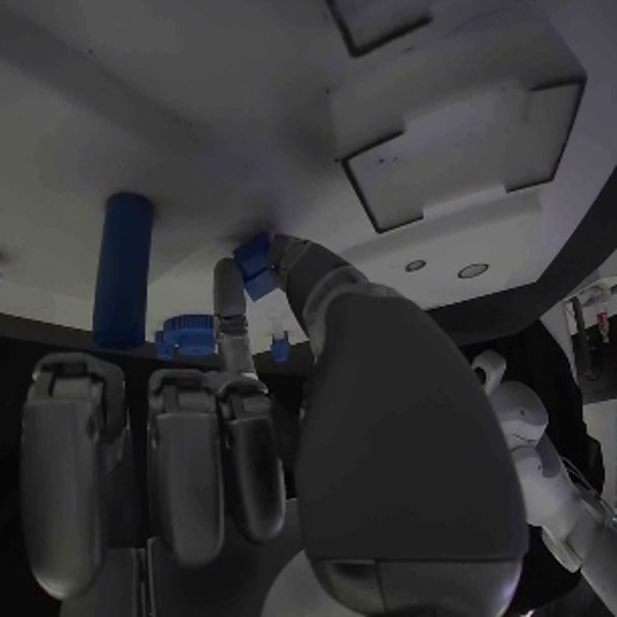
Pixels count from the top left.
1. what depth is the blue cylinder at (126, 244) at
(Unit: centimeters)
6.9 centimeters.
